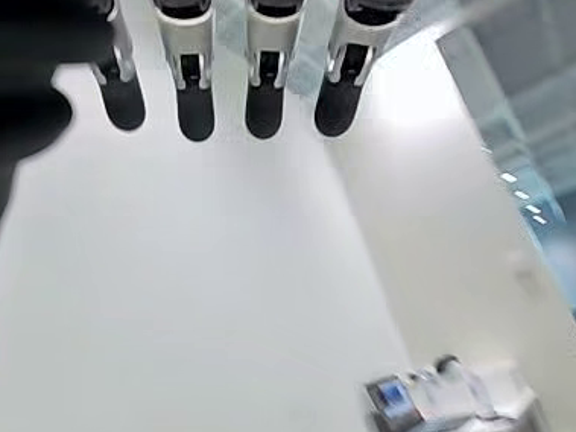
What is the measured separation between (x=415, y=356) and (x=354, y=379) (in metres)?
0.481

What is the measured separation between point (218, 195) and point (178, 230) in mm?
219

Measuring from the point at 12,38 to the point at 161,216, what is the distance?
3.446ft

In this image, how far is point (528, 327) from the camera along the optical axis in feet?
6.083

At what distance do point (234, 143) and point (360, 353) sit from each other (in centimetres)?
83.3

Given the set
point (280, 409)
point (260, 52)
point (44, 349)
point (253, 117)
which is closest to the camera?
point (260, 52)

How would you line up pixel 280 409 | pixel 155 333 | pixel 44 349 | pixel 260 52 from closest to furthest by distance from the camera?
1. pixel 260 52
2. pixel 44 349
3. pixel 155 333
4. pixel 280 409

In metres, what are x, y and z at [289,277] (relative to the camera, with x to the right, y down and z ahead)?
(0.002, 0.187, 1.460)

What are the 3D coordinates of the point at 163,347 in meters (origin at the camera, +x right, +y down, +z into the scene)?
(-0.248, 0.262, 0.931)

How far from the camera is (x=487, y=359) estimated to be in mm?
1874

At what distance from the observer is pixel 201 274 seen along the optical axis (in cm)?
111.5

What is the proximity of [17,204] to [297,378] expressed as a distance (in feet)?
2.775

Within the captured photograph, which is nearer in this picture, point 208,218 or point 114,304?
point 114,304

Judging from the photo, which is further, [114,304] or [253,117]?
[114,304]

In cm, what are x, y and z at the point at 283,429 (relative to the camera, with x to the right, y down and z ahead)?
(-1.4, 51.6, 117.0)

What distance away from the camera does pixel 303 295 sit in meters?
1.499

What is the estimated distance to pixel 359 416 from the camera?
1512 millimetres

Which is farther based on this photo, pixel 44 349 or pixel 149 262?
pixel 149 262

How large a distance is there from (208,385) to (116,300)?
284 mm

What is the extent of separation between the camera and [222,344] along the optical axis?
1091mm

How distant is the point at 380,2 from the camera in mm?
105

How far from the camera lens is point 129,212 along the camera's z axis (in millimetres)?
988

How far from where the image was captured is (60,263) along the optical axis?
0.801 meters
